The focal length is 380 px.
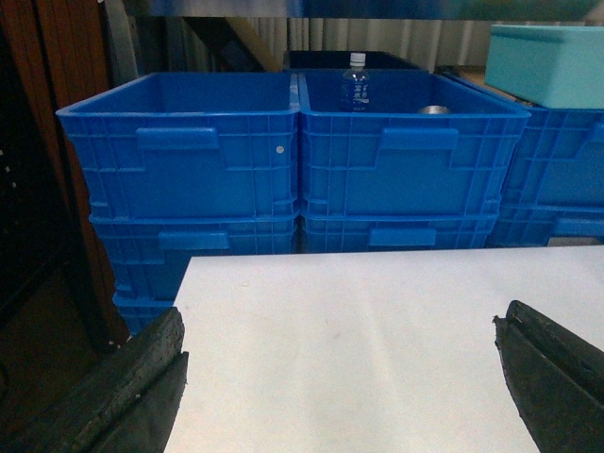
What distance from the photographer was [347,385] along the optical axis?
0.381 m

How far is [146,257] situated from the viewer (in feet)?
1.945

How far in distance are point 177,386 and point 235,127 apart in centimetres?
44.1

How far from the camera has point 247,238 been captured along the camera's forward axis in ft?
1.922

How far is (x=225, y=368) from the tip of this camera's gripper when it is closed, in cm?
33.5

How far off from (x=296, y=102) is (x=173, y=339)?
0.508 meters

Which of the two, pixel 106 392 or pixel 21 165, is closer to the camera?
pixel 106 392

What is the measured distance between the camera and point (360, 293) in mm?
510

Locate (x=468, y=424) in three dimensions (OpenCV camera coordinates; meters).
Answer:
(0.143, 0.171, 0.345)

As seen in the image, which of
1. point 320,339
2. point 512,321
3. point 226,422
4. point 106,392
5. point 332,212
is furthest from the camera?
point 332,212

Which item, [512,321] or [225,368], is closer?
[512,321]

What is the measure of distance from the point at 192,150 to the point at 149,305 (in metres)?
0.283

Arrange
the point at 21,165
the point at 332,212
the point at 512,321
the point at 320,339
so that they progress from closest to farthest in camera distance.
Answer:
the point at 512,321, the point at 320,339, the point at 332,212, the point at 21,165

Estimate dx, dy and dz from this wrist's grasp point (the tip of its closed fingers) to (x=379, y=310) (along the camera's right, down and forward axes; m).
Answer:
(0.078, 0.072, 0.380)

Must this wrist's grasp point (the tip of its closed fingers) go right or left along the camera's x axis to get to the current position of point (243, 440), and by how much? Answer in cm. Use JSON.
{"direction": "left", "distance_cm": 6.7}

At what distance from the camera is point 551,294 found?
512 mm

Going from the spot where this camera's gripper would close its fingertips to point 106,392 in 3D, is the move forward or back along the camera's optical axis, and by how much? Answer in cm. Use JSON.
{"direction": "back", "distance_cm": 2.8}

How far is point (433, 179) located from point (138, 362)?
53.6 centimetres

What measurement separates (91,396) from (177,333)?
0.091 feet

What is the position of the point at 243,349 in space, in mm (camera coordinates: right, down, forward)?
(-74, 126, 422)

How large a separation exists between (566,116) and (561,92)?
3.9 centimetres

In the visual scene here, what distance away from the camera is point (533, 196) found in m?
0.617

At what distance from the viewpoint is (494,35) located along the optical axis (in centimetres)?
68.5

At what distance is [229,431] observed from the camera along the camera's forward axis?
337 mm

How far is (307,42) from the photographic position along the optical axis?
6.258ft

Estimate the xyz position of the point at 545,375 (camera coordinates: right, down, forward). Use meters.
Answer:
(0.050, 0.030, 0.081)

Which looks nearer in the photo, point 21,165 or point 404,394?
point 404,394
